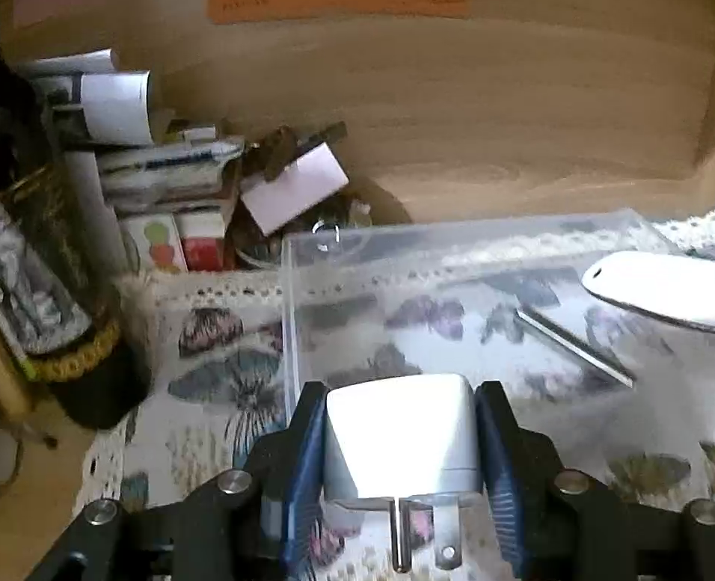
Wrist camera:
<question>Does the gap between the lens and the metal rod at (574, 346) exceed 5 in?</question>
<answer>yes</answer>
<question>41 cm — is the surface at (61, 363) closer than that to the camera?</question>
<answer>yes</answer>
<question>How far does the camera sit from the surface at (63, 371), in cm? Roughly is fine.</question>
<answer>22 cm</answer>
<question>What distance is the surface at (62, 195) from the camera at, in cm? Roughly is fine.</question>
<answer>19 cm</answer>
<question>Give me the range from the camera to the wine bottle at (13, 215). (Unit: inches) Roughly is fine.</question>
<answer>7 in</answer>
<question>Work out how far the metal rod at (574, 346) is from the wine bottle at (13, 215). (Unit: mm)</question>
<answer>331 mm</answer>
